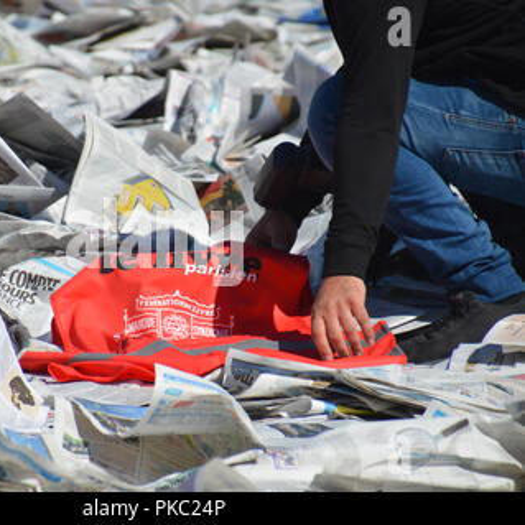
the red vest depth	2.99 metres
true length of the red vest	0.65 metres
